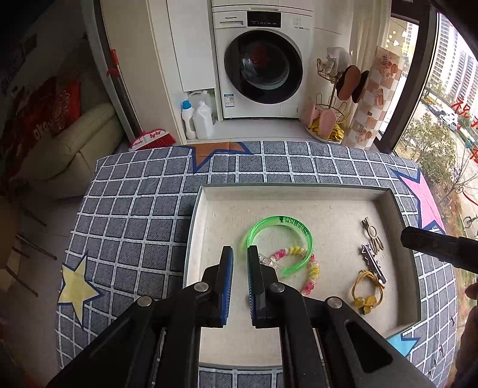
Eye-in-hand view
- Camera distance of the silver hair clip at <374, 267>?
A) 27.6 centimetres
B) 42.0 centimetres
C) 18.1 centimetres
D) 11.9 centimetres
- C
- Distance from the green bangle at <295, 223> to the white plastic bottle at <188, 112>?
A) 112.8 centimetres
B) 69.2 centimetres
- A
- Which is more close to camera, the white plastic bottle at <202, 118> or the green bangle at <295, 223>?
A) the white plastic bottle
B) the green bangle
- B
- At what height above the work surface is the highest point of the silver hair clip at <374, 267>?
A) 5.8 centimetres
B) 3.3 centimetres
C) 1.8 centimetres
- C
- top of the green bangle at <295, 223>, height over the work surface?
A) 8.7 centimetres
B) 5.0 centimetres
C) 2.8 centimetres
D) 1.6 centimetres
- C
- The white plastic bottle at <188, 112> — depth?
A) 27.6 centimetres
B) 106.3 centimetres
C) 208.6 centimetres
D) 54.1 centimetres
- B
